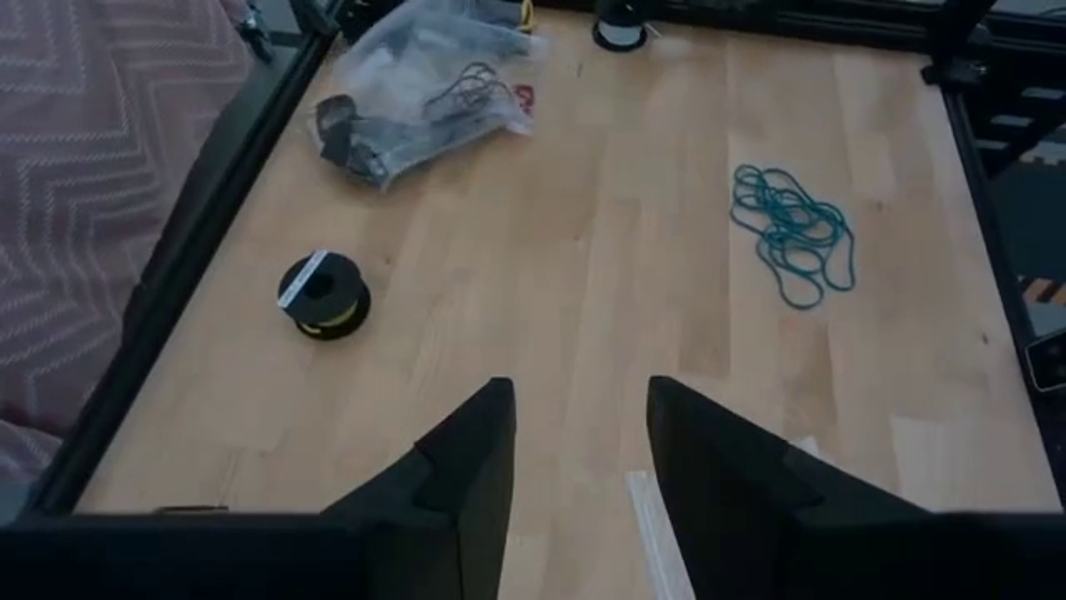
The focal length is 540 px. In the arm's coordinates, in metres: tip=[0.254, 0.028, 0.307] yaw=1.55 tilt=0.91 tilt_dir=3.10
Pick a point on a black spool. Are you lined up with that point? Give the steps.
Black spool: at (323, 302)
Where the gripper would land if it went straight down: (540, 571)
Error right in the picture ≈ -0.176 m
Error up in the picture ≈ 0.190 m
Picture right, in the arm's axes = (cos(yaw), sin(yaw)) = (cos(1.55), sin(1.55)) = (0.021, 1.000)
Picture up, in the arm's axes = (-sin(yaw), cos(yaw)) = (-1.000, 0.021)
Move = error right * picture right + error up * picture up = -0.176 * (0.021, 1.000) + 0.190 * (-1.000, 0.021) = (-0.194, -0.172) m
Target = tip + move = (0.254, 0.028) + (-0.194, -0.172) = (0.060, -0.144) m
Length of the move = sqrt((-0.194)^2 + (-0.172)^2) = 0.259 m
Lined up (within 0.02 m)? 0.259 >= 0.02, so no
